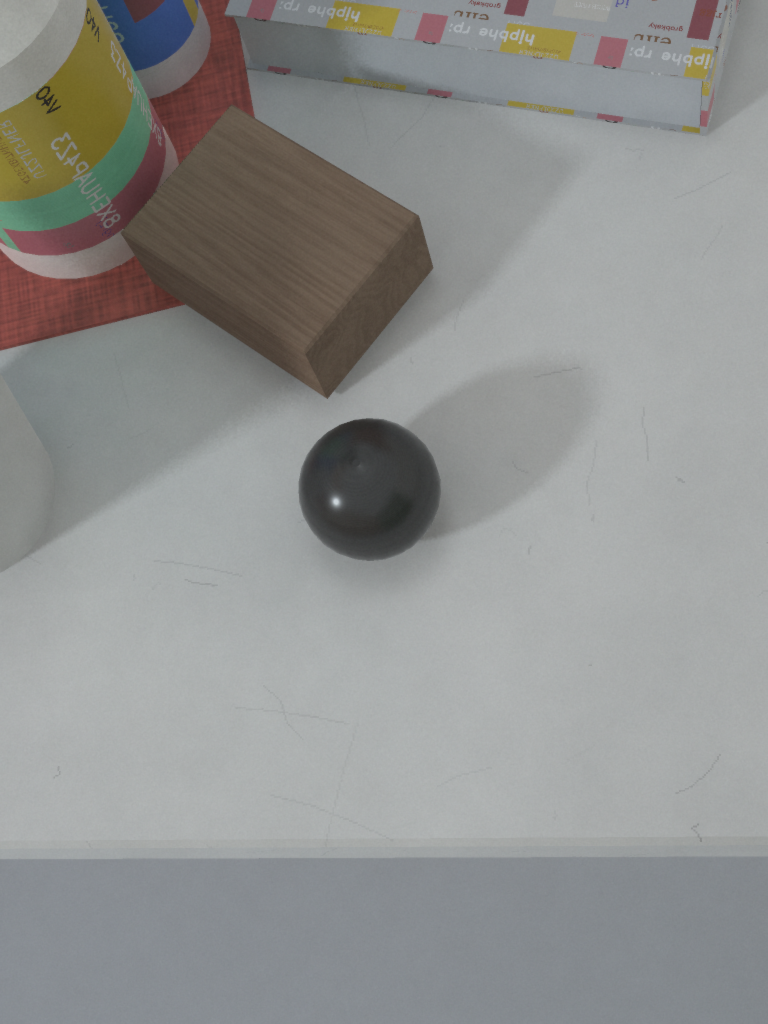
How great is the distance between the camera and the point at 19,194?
0.42 meters

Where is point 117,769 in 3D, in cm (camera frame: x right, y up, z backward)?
(-7.5, -7.3, -41.3)

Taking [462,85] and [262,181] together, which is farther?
[462,85]

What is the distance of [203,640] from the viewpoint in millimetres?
422

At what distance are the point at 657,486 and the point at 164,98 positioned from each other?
21.3 cm

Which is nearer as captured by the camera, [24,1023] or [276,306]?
[276,306]

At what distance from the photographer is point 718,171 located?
0.45 meters

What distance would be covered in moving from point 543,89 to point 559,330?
80 millimetres

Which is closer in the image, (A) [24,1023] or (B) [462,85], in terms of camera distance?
(B) [462,85]

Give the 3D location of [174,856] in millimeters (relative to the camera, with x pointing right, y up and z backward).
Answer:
(-61, -100, -424)

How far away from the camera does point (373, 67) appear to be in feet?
1.54

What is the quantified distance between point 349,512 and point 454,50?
15.8 cm

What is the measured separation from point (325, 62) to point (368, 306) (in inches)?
3.97

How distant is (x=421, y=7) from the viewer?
45.1 centimetres

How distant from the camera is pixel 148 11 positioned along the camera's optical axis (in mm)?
455

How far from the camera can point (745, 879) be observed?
1.03m

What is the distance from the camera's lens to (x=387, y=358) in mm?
443
